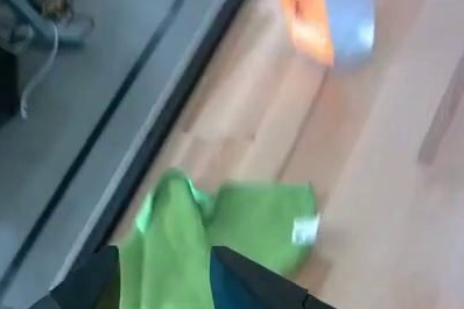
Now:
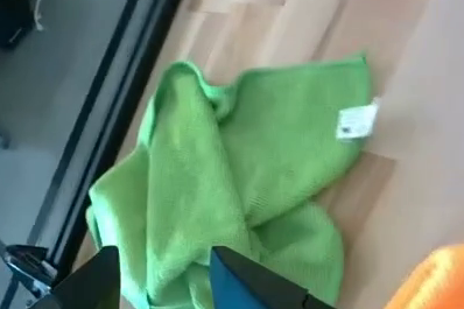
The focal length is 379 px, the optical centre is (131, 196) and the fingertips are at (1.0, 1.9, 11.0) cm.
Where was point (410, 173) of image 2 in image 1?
[342, 273]
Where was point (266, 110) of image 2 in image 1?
[240, 216]
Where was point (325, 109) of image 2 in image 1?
[283, 219]
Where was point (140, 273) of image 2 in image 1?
out of view
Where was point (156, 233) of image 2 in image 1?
[149, 301]
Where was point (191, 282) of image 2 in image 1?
out of view
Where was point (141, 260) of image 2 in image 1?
out of view
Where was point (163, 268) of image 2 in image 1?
out of view
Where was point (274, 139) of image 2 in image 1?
[246, 238]
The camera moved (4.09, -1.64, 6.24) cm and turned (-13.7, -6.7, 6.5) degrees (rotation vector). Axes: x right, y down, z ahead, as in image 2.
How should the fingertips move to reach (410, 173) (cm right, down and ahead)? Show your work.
Same point in image 1: (342, 273)
Lens distortion: small, but there's too little parallax to triangulate reliably
Estimated depth ≈ 21.1 cm
Right of the camera ≈ 15.8 cm
Down from the camera ≈ -1.3 cm
From the fingertips = (right, down, depth) − fingertips = (15.8, -1.3, 21.1) − (1.0, 1.9, 11.0) = (14.8, -3.2, 10.1) cm
If I closed now, would that point be between the fingertips? no
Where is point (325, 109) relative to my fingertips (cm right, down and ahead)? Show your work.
Same point in image 1: (283, 219)
Lens distortion: small, but there's too little parallax to triangulate reliably
Estimated depth ≈ 23.9 cm
Right of the camera ≈ 12.4 cm
Down from the camera ≈ -5.6 cm
From the fingertips = (right, down, depth) − fingertips = (12.4, -5.6, 23.9) − (1.0, 1.9, 11.0) = (11.4, -7.5, 12.9) cm
If I closed now, would that point be between the fingertips? no
